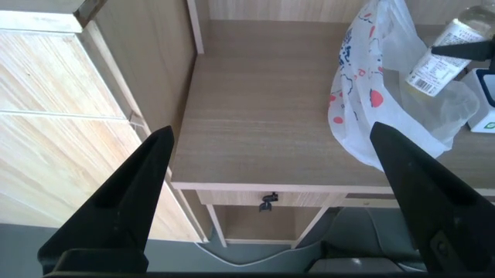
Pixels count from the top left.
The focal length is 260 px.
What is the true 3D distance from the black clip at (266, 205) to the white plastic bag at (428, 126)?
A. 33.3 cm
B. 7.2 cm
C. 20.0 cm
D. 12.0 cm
A
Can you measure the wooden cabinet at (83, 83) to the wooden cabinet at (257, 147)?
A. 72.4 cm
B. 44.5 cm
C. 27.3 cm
C
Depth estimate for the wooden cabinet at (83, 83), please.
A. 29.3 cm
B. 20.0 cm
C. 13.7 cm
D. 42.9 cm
A
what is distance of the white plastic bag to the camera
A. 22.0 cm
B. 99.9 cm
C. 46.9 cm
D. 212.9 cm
C
